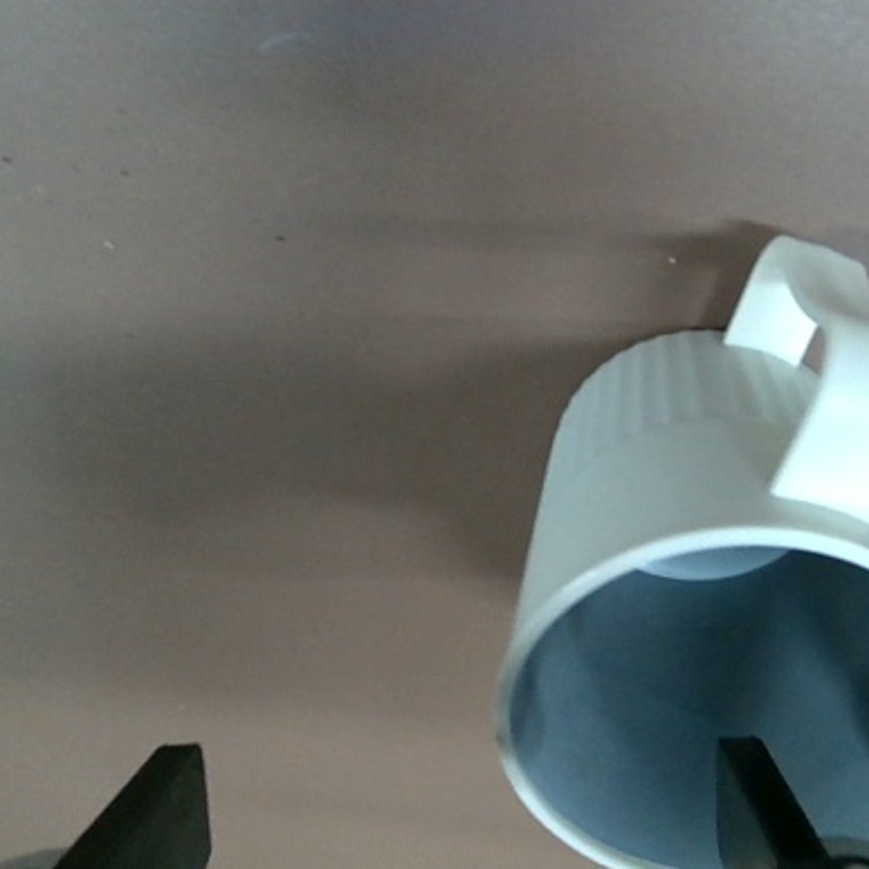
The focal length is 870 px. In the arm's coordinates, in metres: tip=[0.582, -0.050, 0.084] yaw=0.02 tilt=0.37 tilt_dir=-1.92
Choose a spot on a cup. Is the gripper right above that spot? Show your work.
Cup: at (697, 499)
Going straight down, the gripper lands at: (521, 515)
Error right in the picture ≈ 0.039 m
Error up in the picture ≈ 0.055 m
Picture right, in the arm's axes = (cos(yaw), sin(yaw)) = (cos(0.02), sin(0.02)) = (1.000, 0.020)
Picture up, in the arm's axes = (-sin(yaw), cos(yaw)) = (-0.020, 1.000)
Move = error right × picture right + error up × picture up = 0.039 × (1.000, 0.020) + 0.055 × (-0.020, 1.000) = (0.038, 0.056) m
New position = tip + move = (0.582, -0.050) + (0.038, 0.056) = (0.620, 0.006) m
Length of the move = √(0.038² + 0.056²) = 0.068 m
Lined up (within 0.02 m)? 0.068 ≥ 0.02, so no
